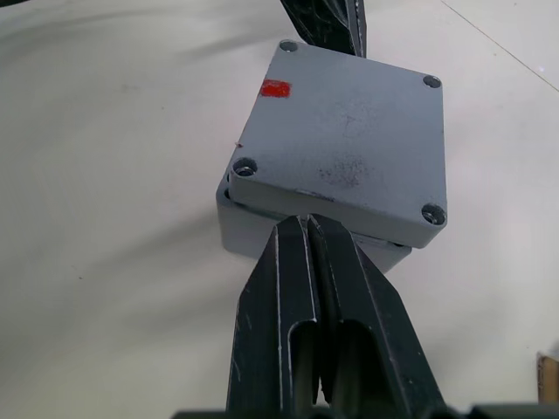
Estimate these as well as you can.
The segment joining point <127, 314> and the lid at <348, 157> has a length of ten centimetres.
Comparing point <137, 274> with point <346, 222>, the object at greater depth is point <137, 274>.
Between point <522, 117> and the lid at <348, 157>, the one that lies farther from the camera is point <522, 117>.
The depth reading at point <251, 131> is eleven centimetres.
